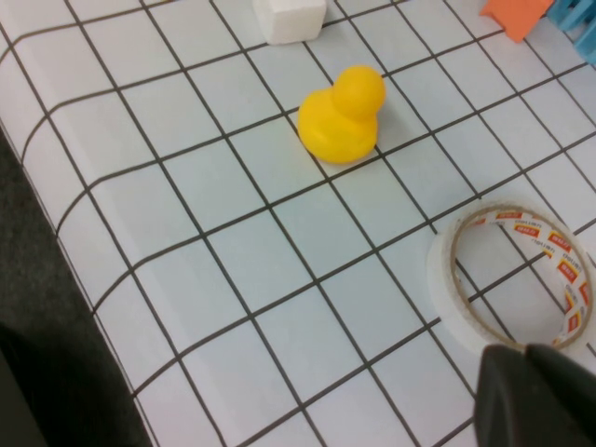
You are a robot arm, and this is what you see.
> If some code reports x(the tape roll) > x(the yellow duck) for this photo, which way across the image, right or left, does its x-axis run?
right
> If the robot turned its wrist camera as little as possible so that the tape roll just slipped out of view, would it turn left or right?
left
